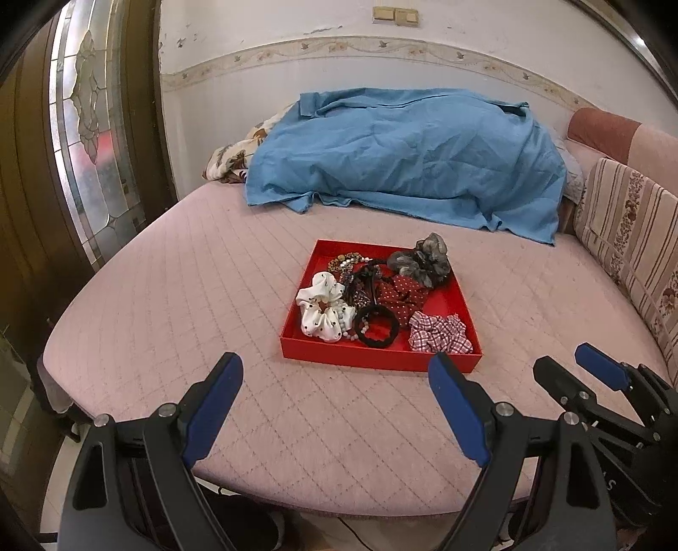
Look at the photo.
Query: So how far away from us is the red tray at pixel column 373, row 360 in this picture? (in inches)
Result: 11.0
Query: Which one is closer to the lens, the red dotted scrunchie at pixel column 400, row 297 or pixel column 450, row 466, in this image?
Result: pixel column 450, row 466
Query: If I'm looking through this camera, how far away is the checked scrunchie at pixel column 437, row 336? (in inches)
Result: 11.2
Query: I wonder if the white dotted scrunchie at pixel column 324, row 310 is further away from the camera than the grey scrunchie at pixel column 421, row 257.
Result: no
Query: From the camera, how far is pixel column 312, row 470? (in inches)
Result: 7.8
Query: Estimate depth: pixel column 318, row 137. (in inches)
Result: 28.0
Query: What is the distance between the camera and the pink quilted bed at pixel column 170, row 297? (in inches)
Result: 14.6
